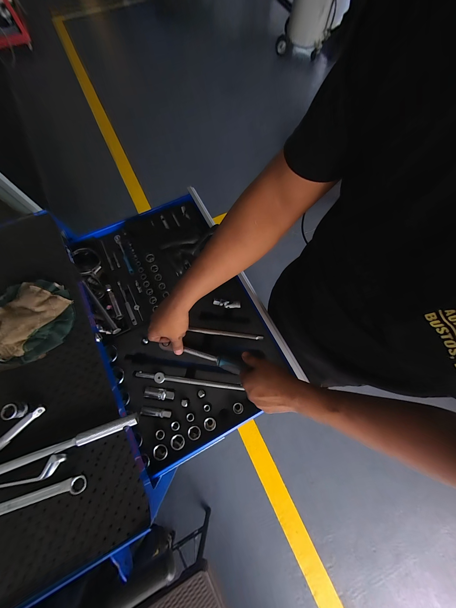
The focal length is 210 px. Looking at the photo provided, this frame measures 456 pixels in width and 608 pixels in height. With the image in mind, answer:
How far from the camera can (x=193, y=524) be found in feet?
3.158

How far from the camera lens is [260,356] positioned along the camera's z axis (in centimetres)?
48.7

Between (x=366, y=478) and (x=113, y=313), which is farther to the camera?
(x=366, y=478)

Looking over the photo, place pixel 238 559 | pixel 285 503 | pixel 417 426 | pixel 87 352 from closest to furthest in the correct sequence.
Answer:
pixel 417 426 → pixel 87 352 → pixel 238 559 → pixel 285 503

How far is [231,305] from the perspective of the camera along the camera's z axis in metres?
0.526

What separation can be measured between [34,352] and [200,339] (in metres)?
0.310

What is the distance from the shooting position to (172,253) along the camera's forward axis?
53.8 cm

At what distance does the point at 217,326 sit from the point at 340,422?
0.992ft

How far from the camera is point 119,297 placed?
0.527 metres

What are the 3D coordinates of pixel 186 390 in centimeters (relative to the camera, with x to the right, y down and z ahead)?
(-9.2, 18.9, 46.3)

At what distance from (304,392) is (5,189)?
74.32 inches

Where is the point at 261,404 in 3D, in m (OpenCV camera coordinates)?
(0.061, 0.182, 0.380)

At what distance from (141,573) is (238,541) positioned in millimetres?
923

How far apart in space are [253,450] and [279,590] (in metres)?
0.551

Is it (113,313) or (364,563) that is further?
(364,563)

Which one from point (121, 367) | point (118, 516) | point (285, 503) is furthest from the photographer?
point (285, 503)

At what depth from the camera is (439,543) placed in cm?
102.7

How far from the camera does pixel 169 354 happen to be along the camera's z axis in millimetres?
486

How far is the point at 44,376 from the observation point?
0.391m

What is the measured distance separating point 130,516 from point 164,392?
0.627 feet

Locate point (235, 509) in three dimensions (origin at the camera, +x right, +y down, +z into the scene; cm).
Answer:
(3.7, 101.5, 103.9)

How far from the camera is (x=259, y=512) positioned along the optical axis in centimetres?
105.0

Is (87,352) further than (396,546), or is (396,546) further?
(396,546)
